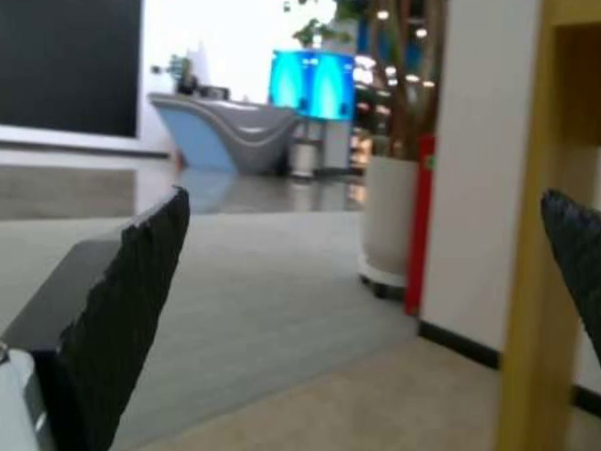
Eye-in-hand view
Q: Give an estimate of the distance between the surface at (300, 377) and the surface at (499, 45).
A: 103 cm.
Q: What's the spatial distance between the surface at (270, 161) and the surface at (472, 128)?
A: 604 cm.
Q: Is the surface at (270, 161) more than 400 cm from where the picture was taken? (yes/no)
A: Yes.
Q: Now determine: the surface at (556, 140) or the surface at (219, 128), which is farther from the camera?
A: The surface at (219, 128).
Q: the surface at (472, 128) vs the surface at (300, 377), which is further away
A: The surface at (472, 128).
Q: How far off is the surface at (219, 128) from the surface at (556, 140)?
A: 661 cm.
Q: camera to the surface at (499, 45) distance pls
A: 139 cm.
